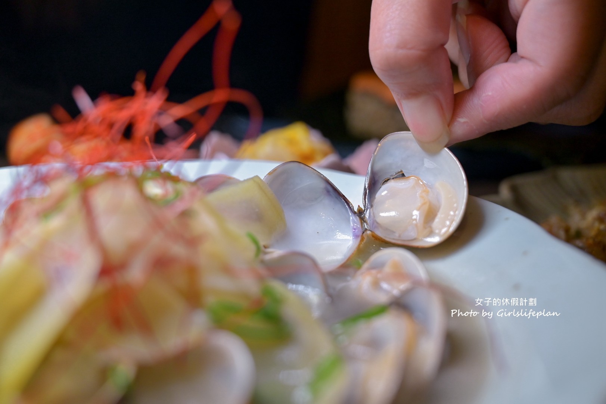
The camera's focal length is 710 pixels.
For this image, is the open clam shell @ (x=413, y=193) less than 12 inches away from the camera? Yep.
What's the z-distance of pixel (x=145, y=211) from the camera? 6.5 inches, roughly.
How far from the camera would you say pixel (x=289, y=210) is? Somewhere near 8.0 inches.
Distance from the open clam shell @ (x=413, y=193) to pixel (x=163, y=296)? About 3.1 inches.
